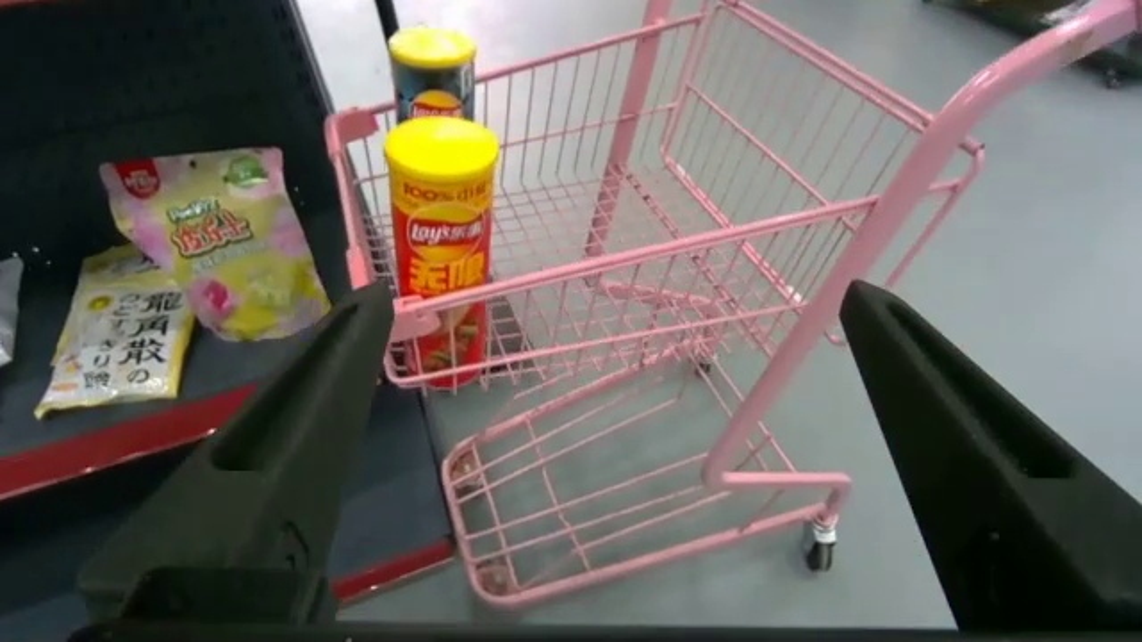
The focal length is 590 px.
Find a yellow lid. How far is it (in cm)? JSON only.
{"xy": [425, 47], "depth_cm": 47.4}
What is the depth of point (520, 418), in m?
1.145
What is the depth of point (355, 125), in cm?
58.7
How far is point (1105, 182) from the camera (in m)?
1.830
